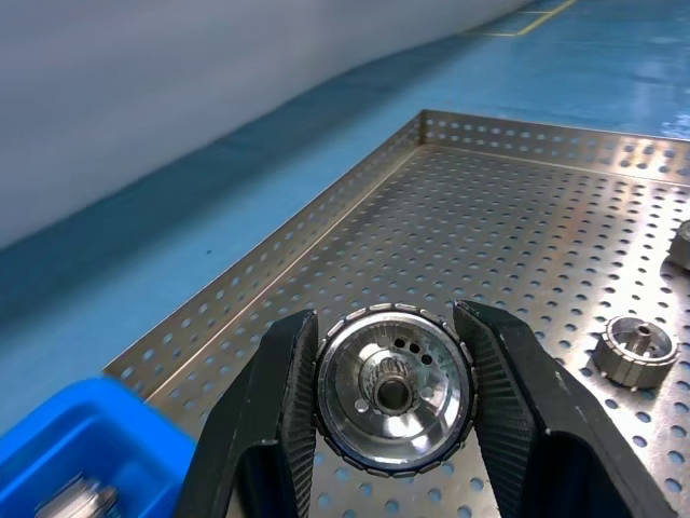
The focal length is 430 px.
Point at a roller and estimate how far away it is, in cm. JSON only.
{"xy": [394, 385], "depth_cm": 8.4}
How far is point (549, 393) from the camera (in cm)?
6.4
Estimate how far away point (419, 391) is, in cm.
8.4
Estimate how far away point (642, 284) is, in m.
0.288
